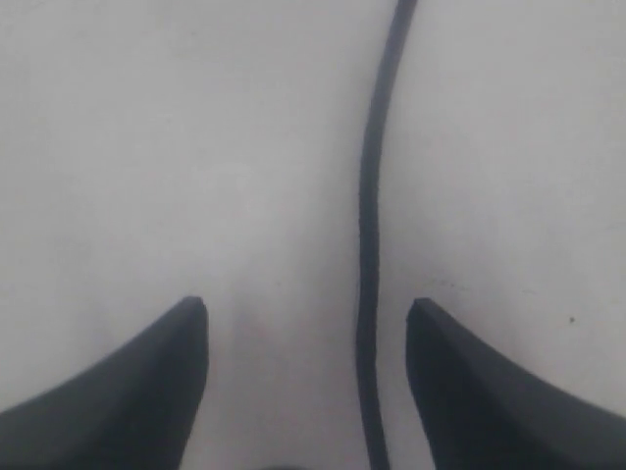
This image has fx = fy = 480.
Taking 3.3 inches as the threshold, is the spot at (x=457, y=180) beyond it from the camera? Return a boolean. True
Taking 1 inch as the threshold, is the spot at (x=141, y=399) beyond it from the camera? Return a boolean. True
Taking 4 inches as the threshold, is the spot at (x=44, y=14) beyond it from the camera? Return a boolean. True
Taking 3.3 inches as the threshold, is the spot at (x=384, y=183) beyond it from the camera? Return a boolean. True
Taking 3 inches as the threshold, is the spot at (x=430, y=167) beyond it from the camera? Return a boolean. True
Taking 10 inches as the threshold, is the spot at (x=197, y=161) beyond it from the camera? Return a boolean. False
